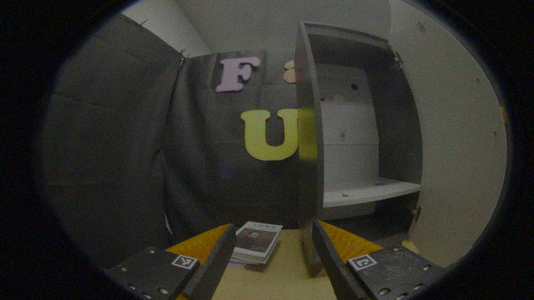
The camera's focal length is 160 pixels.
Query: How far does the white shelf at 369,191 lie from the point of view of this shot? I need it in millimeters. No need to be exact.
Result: 388mm
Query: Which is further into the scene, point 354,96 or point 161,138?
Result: point 161,138
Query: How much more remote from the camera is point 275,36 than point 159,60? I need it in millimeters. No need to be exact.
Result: 1107mm
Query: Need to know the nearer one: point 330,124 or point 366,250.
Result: point 366,250
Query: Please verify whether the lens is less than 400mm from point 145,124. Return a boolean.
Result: false
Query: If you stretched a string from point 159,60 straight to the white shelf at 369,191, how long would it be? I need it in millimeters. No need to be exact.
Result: 1381mm
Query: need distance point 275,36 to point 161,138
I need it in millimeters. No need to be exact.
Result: 2278mm
